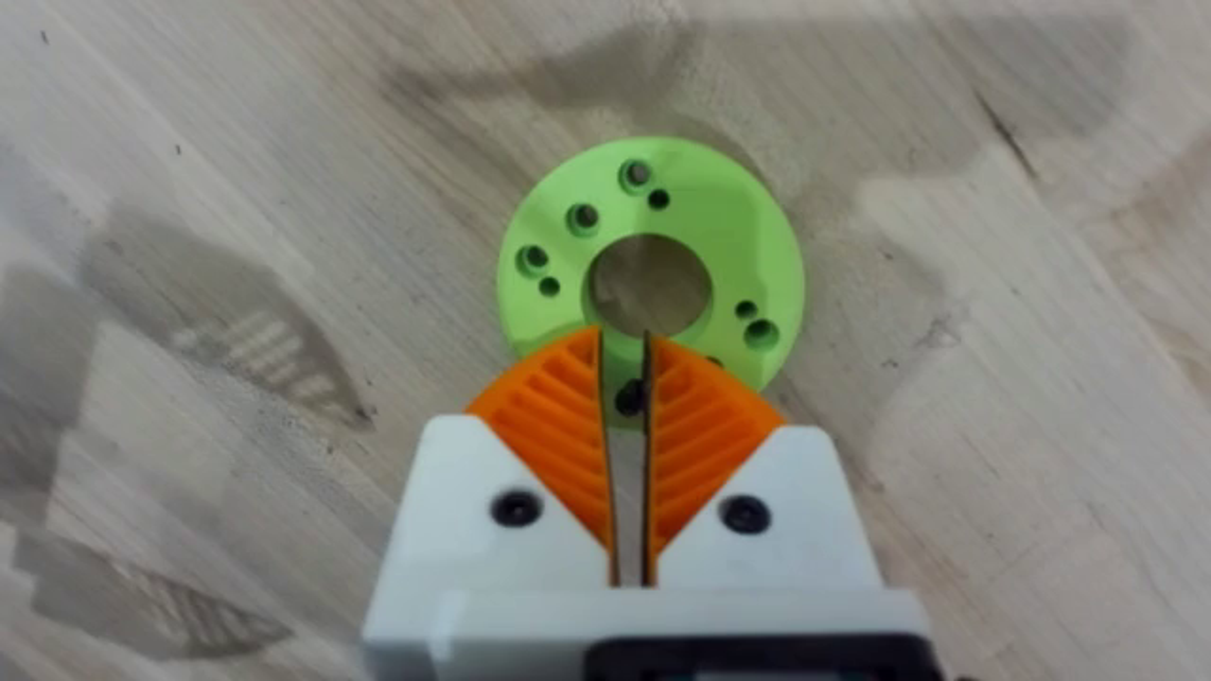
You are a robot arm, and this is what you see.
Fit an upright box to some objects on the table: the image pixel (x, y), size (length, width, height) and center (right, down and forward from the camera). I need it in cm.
1. green ring: [689, 193]; [8.4, 7.5, 2.8]; [1.3, -2.1, 20.3] cm

